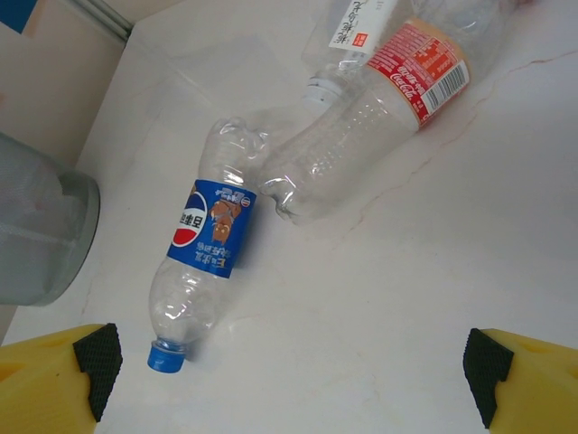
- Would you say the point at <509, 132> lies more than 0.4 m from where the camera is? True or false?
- False.
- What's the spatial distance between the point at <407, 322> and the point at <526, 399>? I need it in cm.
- My estimate is 16.3 cm.
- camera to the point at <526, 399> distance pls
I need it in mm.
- 71 mm or so.
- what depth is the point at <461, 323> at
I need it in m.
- I'd estimate 0.211 m.
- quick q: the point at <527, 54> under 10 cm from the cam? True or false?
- False.
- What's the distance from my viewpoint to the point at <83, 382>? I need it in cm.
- It's about 8.0 cm away.
